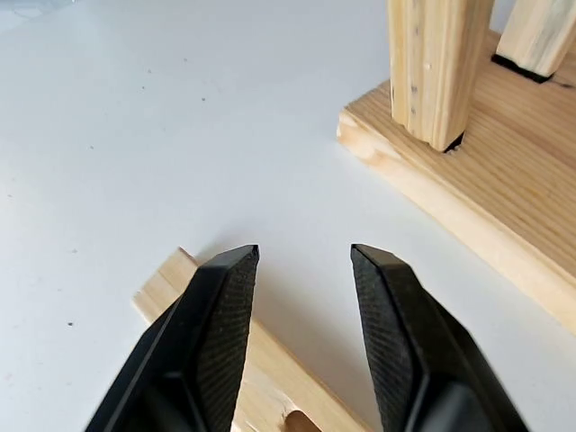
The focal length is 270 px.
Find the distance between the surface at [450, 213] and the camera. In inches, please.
about 6.1 in
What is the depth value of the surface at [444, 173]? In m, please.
about 0.157 m
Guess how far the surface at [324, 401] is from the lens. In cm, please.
about 11.4 cm
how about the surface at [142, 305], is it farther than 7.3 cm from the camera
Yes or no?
yes
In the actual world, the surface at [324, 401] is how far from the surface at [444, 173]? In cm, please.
about 13.4 cm
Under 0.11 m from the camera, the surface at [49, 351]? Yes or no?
no
